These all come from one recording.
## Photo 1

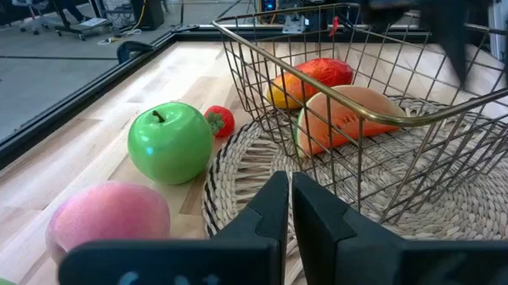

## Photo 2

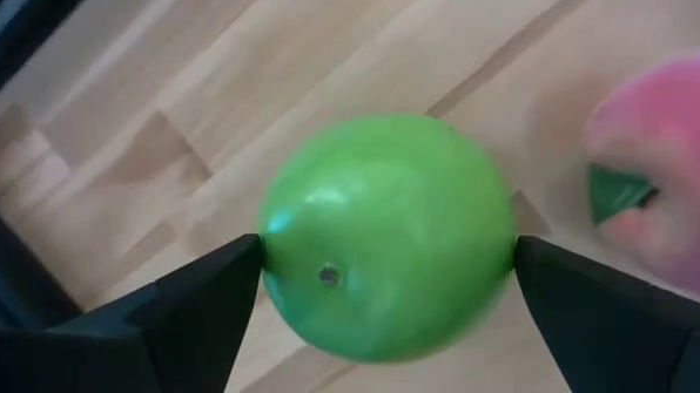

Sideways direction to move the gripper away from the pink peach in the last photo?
left
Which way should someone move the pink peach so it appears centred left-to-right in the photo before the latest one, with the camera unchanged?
right
